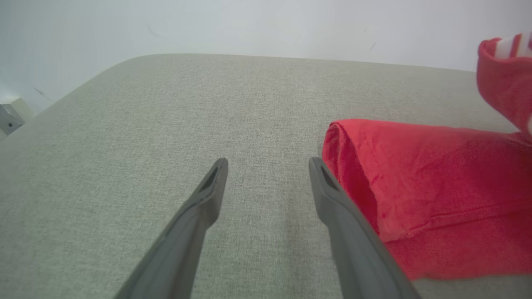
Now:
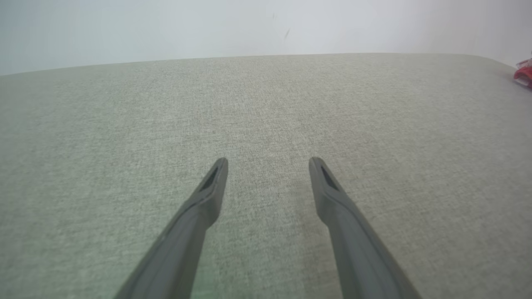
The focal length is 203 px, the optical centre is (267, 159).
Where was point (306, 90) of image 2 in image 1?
[401, 90]
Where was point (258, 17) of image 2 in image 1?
[357, 33]
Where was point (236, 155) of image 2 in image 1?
[358, 116]
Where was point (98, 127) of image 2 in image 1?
[275, 91]
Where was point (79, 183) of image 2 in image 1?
[278, 114]
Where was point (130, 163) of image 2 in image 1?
[301, 110]
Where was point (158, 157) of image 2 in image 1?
[315, 110]
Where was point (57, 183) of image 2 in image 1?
[266, 112]
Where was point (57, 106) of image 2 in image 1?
[245, 78]
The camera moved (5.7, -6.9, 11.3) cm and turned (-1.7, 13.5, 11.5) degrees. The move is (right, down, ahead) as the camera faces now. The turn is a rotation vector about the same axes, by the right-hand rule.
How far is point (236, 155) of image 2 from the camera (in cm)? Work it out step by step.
In image 1: (358, 116)
Lens distortion: small
Corrected for the turn = (358, 116) rotated by (1.7, -13.5, -11.5) degrees = (296, 101)
Shift in x = 296 − 236 = 60 px
Pixels from centre = 296 − 267 = 29 px
Depth = (focal length × move right − pixels from centre × move ahead) ÷ shift = (203 × 5.7 − 29 × 11.3) ÷ 60 = (1157.1 − 327.7) ÷ 60 = 829.4 ÷ 60 = 13.8 cm
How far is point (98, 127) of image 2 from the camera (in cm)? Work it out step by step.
In image 1: (275, 91)
Lens distortion: too large to triangulate
Estimated depth ≈ 14.7 cm
